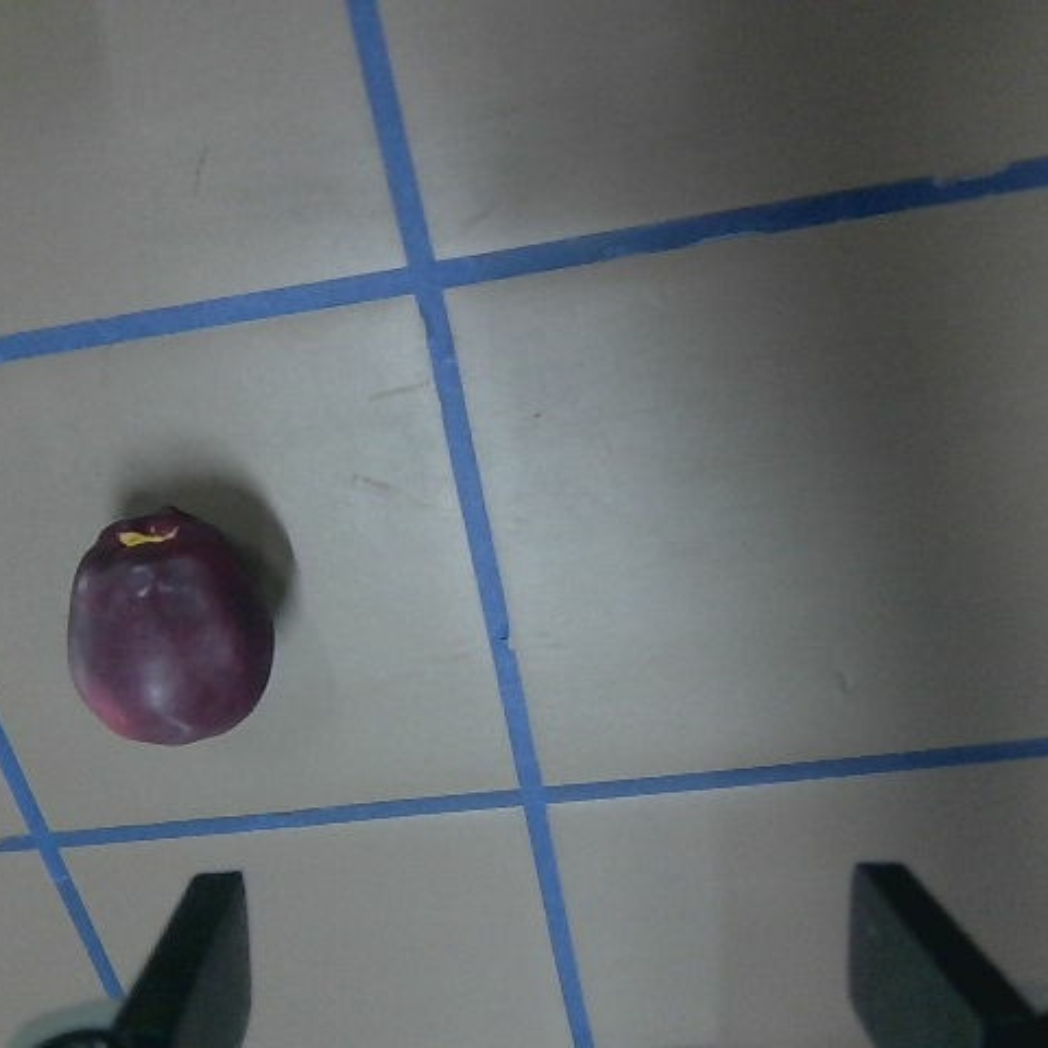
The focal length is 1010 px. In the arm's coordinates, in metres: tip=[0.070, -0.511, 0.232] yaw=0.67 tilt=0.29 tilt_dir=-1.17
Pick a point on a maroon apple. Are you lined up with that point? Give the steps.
Maroon apple: pixel (169, 634)
Going straight down, the gripper lands at: (549, 430)
Gap right in the picture ≈ -0.136 m
Gap up in the picture ≈ -0.059 m
Picture right, in the arm's axes = (cos(yaw), sin(yaw)) = (cos(0.67), sin(0.67)) = (0.784, 0.621)
Picture up, in the arm's axes = (-sin(yaw), cos(yaw)) = (-0.621, 0.784)
Move = gap right * picture right + gap up * picture up = -0.136 * (0.784, 0.621) + (-0.059) * (-0.621, 0.784) = (-0.070, -0.131) m
New position = tip + move = (0.070, -0.511) + (-0.070, -0.131) = (0.000, -0.642) m
Distance to move = sqrt((-0.070)^2 + (-0.131)^2) = 0.149 m
Lined up (within 0.02 m)? 0.149 >= 0.02, so no
